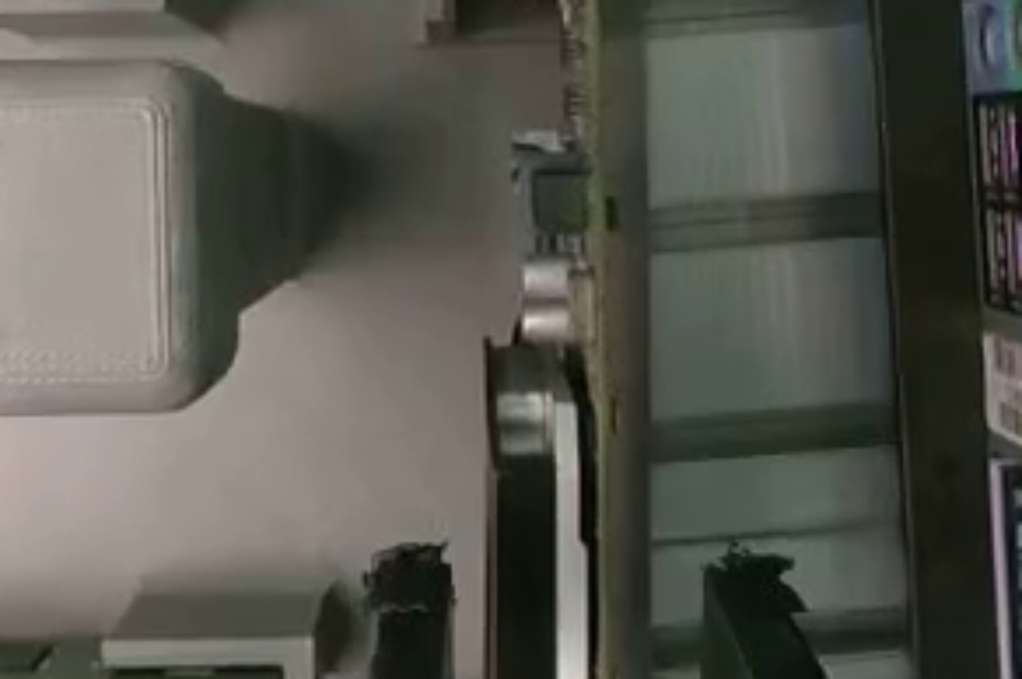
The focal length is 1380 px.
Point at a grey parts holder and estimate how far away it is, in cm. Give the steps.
Position in the image: (75, 222)
Endpoints: (80, 64), (80, 411)
Size in pixels = 411 − 64 = 347 px
True size ≈ 2.8 cm
Depth = focal length × true size ÷ size in pixels = 1380 × 2.8 ÷ 347 = 11.1 cm
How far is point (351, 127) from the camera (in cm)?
25.0
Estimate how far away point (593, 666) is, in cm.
17.8
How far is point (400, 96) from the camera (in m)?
0.250
